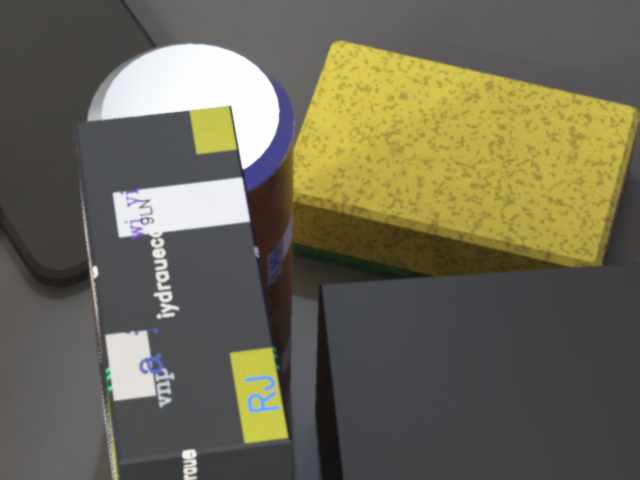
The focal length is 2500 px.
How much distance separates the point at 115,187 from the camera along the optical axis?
0.57 meters

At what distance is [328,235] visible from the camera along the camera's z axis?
762 millimetres

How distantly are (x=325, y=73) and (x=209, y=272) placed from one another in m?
0.23

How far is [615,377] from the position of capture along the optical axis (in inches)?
26.41

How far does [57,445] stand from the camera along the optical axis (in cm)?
73.7

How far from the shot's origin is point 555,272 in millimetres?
690

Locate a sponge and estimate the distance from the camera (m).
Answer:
(454, 170), 0.758 m

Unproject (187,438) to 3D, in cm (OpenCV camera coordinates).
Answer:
(-2.8, 4.2, 53.1)

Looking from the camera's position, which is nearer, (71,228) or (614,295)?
(614,295)

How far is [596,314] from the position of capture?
0.68 meters

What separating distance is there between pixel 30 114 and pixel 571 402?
222 mm

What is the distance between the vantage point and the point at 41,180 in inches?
30.78

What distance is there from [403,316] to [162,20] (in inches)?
7.55

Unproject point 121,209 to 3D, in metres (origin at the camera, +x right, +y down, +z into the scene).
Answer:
(-0.045, -0.007, 0.565)

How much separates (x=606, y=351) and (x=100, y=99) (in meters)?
0.15

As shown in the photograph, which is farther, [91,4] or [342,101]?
[91,4]

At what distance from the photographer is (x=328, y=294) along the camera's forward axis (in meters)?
0.69

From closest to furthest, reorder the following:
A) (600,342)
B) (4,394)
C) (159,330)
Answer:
1. (159,330)
2. (600,342)
3. (4,394)
